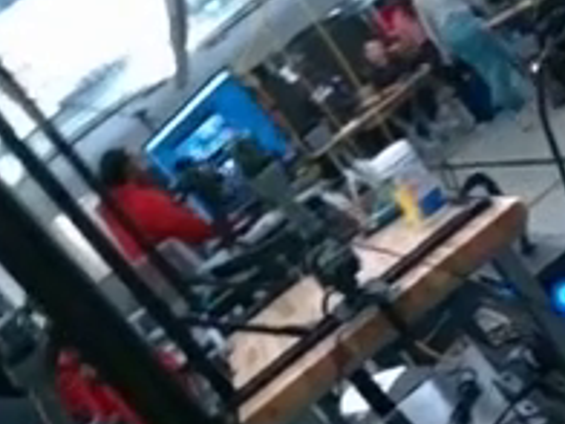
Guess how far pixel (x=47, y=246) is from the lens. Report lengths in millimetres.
717 millimetres.
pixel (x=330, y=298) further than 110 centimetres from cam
Yes.
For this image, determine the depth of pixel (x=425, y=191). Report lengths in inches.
95.8 inches.
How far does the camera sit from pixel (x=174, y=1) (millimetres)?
5287 millimetres.
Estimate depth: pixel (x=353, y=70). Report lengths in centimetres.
555.5 centimetres.
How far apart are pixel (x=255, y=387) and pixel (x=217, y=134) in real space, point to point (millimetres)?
1705 millimetres.
